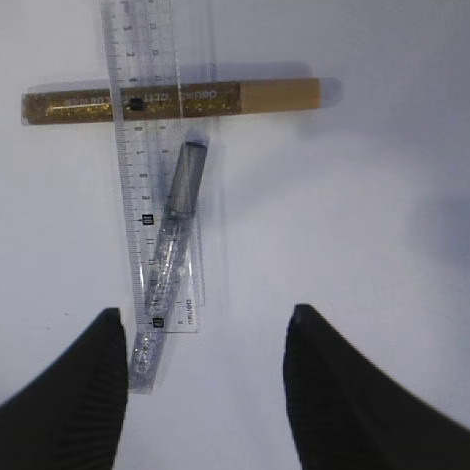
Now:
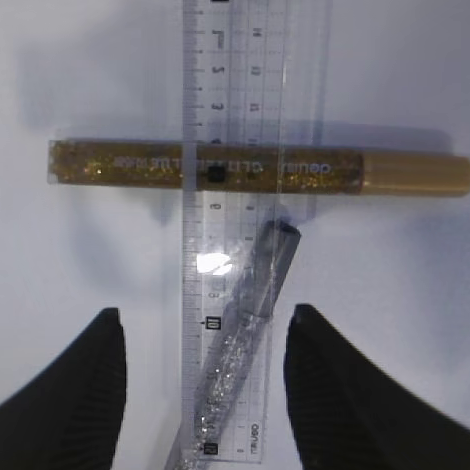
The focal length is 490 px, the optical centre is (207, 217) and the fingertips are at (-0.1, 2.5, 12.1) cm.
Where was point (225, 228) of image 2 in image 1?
[147, 145]
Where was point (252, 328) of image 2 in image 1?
[179, 223]
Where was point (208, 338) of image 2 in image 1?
[145, 232]
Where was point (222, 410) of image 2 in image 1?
[163, 290]
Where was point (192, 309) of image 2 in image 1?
[131, 210]
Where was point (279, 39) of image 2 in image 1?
[166, 2]
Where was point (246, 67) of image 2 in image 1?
[146, 24]
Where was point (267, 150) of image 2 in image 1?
[169, 83]
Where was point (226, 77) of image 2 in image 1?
[133, 32]
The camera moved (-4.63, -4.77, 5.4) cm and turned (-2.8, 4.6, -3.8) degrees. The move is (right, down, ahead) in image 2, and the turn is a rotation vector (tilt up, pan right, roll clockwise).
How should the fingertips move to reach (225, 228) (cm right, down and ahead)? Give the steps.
Same point in image 1: (147, 145)
Lens distortion: small
Corrected for the turn = (147, 145) rotated by (2.8, -4.6, 3.8) degrees = (112, 114)
Parallax in y = 114 - 228 = -114 px
Pixels from centre = 114 - 217 = -103 px
Depth = (focal length * move down - pixels from centre * move ahead) / parallax = (490 * (-4.77) - (-103) * 5.4) / (-114) = (-2337.3 - (-556.2)) / (-114) = -1781.1 / (-114) = 15.6 cm
Right of the camera = (x - centre x) * depth / focal length = (225 - 207) * 15.6 / 490 = 0.6 cm
Down from the camera = (y - centre y) * depth / focal length = (228 - 217) * 15.6 / 490 = 0.4 cm
From the fingertips = (right, down, depth) - fingertips = (0.6, 0.4, 15.6) - (-0.1, 2.5, 12.1) = (0.7, -2.1, 3.5) cm
Would the fingertips close on that exact spot? no
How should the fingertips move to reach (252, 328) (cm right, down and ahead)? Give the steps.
Same point in image 1: (179, 223)
Lens distortion: small
Corrected for the turn = (179, 223) rotated by (2.8, -4.6, 3.8) degrees = (140, 196)
Parallax in y = 196 - 328 = -132 px
Pixels from centre = 196 - 217 = -21 px
Depth = (focal length * move down - pixels from centre * move ahead) / parallax = (490 * (-4.77) - (-21) * 5.4) / (-132) = (-2337.3 - (-113.4)) / (-132) = -2223.9 / (-132) = 16.8 cm
Right of the camera = (x - centre x) * depth / focal length = (252 - 207) * 16.8 / 490 = 1.5 cm
Down from the camera = (y - centre y) * depth / focal length = (328 - 217) * 16.8 / 490 = 3.8 cm
From the fingertips = (right, down, depth) - fingertips = (1.5, 3.8, 16.8) - (-0.1, 2.5, 12.1) = (1.6, 1.3, 4.7) cm
Would the fingertips close on that exact spot? no
